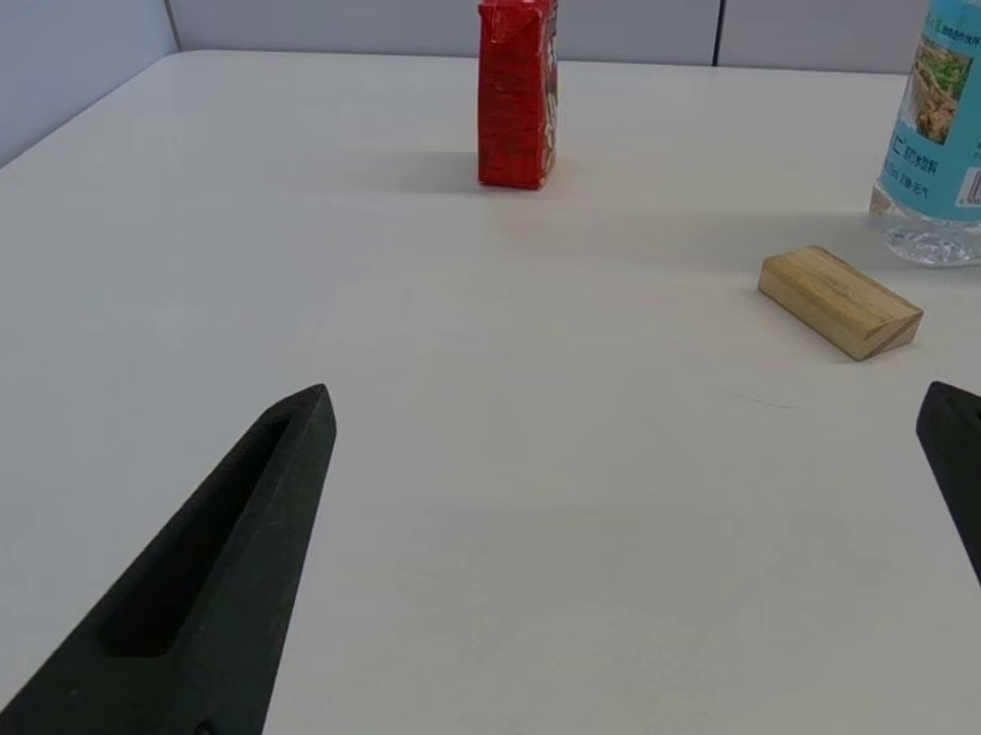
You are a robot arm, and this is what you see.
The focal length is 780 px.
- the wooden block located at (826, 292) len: 66 mm
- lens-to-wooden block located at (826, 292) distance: 308 mm
